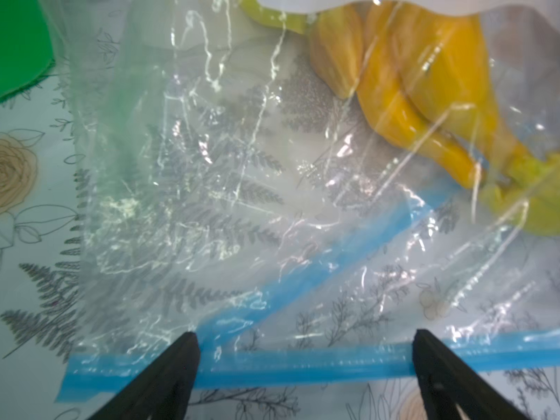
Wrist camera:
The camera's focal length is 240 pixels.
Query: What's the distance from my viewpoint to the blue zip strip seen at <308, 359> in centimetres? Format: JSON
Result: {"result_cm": 11}
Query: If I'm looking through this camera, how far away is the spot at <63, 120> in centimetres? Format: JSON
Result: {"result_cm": 13}
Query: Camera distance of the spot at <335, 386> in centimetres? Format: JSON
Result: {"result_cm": 11}
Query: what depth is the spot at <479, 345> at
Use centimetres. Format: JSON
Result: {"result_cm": 11}
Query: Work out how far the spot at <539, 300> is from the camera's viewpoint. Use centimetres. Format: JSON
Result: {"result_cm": 12}
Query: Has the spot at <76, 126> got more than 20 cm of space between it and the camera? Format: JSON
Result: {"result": false}
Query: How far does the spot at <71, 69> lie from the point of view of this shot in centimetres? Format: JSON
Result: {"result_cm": 14}
